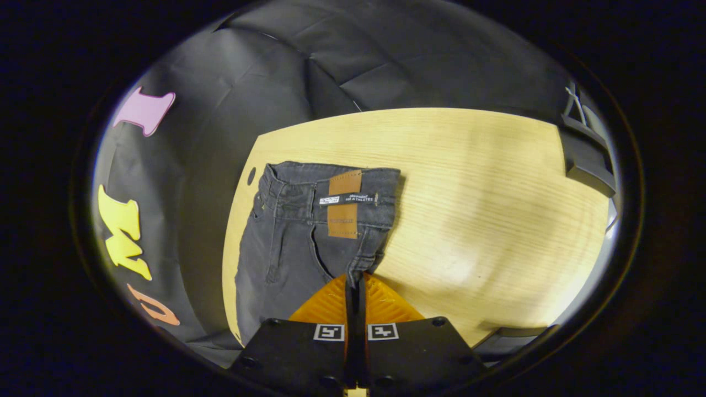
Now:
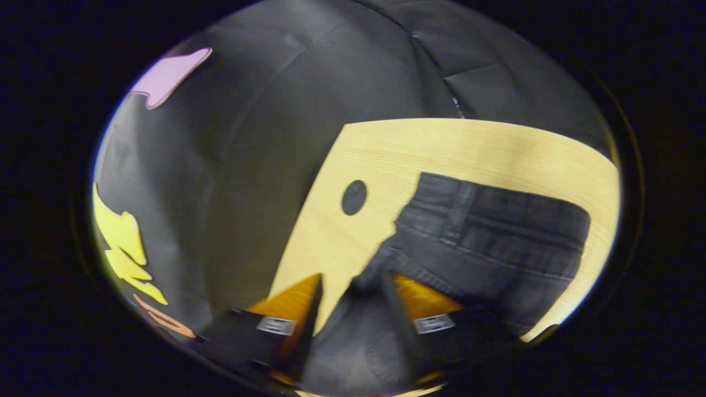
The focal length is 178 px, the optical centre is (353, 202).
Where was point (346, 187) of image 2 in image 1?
[249, 171]
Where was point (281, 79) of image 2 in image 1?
[218, 111]
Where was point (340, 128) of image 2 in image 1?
[255, 138]
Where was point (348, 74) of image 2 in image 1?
[258, 101]
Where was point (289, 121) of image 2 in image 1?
[224, 137]
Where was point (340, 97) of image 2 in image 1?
[253, 118]
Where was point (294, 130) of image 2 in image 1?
[227, 143]
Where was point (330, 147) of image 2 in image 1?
[249, 150]
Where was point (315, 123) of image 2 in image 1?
[239, 136]
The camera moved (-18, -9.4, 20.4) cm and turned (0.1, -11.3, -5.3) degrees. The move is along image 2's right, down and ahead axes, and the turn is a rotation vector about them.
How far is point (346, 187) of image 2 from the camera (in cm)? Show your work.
Match in image 1: (249, 171)
Lens distortion: too large to triangulate
Depth ≈ 28.6 cm
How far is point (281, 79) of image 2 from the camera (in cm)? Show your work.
Match in image 1: (218, 111)
Lens distortion: too large to triangulate
Depth ≈ 24.1 cm
